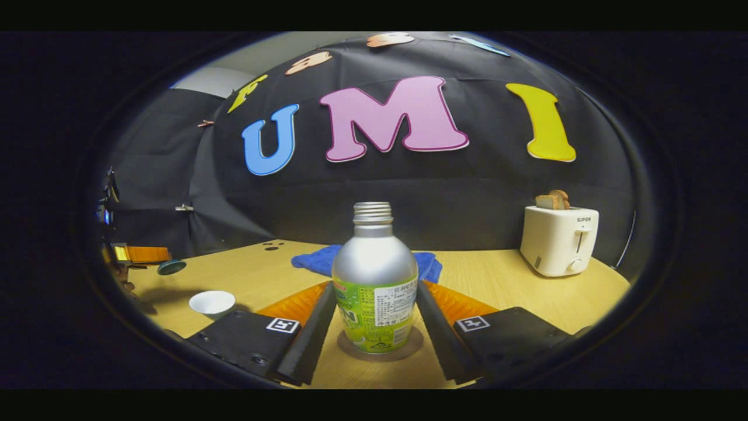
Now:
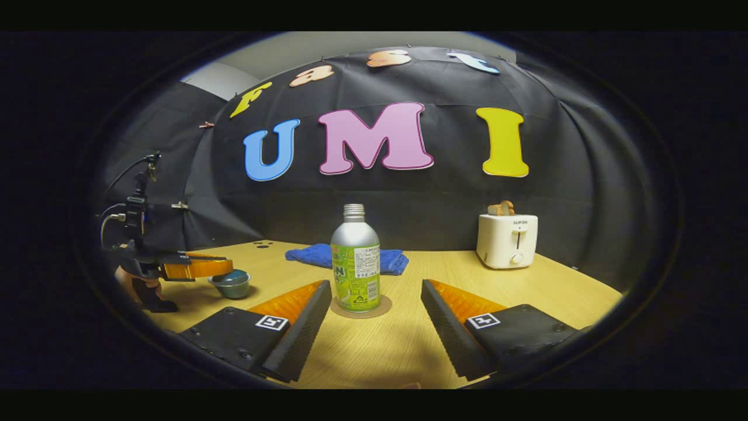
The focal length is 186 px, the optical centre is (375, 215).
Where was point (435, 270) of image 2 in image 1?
[477, 279]
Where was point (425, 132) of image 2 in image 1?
[452, 107]
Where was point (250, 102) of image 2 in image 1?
[246, 95]
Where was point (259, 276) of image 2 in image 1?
[262, 289]
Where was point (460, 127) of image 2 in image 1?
[492, 102]
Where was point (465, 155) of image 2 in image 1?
[504, 135]
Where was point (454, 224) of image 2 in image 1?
[497, 219]
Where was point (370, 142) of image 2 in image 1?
[386, 121]
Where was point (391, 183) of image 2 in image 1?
[418, 170]
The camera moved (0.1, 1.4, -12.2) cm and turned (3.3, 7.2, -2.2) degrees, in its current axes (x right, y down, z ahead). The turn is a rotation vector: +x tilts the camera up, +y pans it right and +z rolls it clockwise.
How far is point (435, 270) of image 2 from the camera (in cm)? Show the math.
In image 1: (477, 279)
Lens distortion: too large to triangulate
Depth ~ 43.4 cm
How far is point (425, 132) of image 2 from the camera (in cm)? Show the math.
In image 1: (452, 107)
Lens distortion: too large to triangulate
Depth ~ 51.3 cm
